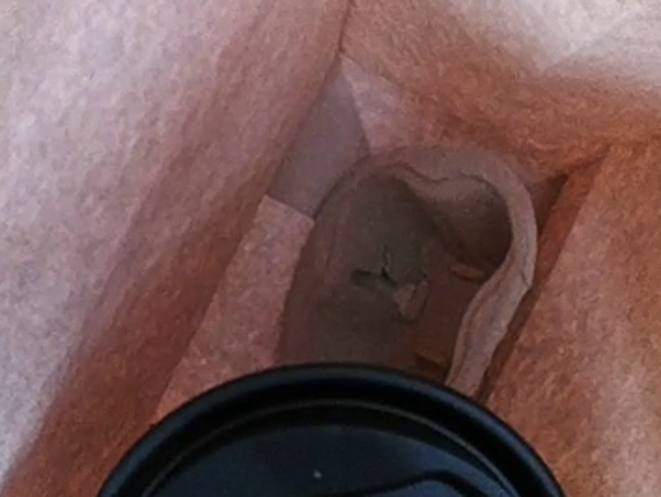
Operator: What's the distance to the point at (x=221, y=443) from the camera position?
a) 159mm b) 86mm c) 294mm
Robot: b
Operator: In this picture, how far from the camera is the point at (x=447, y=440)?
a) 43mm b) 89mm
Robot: b
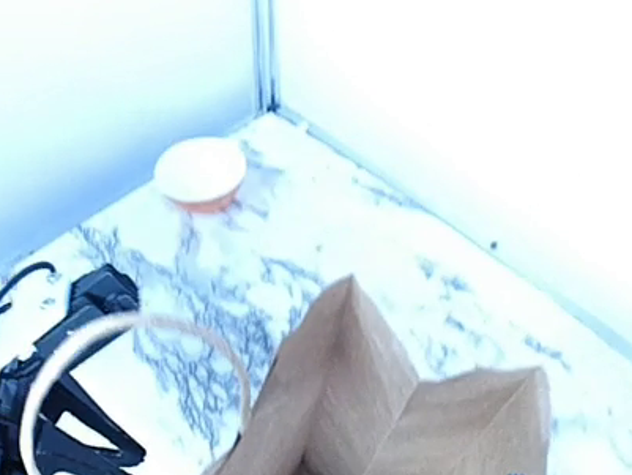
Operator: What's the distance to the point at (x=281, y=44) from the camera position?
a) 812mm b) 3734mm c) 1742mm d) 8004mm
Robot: a
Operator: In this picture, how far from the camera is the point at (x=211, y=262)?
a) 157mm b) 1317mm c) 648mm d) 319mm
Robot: c
